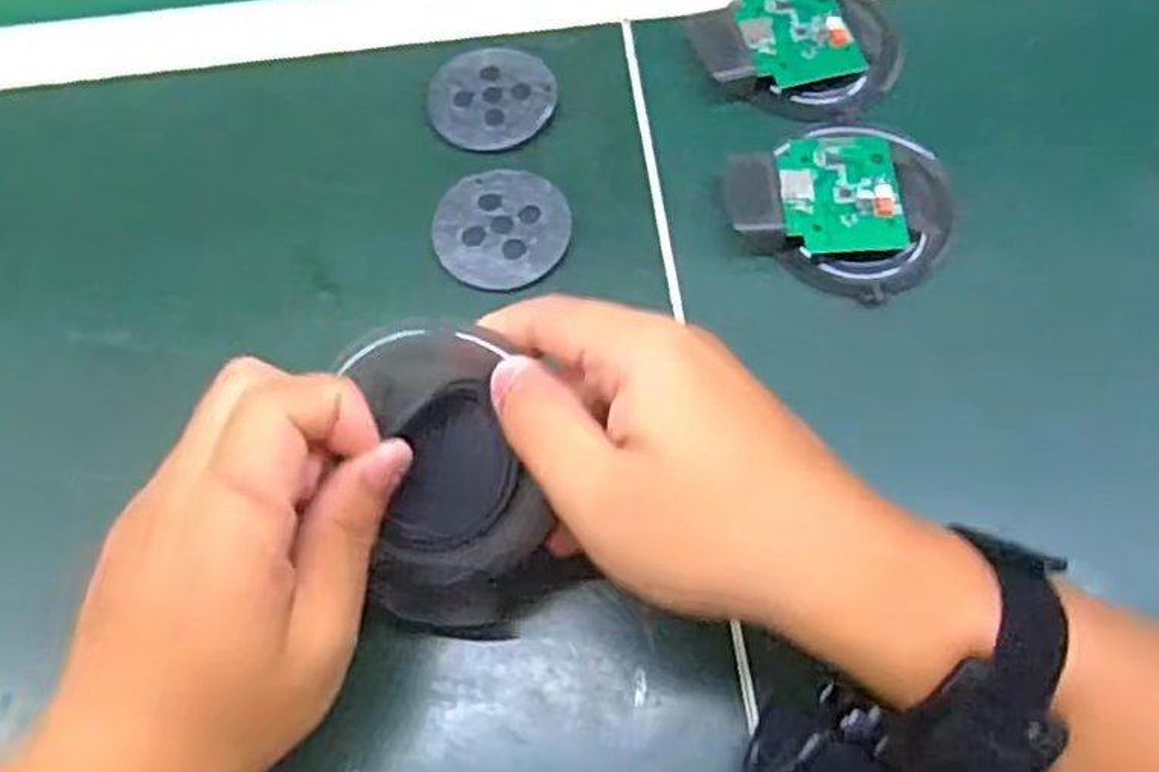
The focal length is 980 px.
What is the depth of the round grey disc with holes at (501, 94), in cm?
48.0
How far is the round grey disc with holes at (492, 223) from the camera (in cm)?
44.6
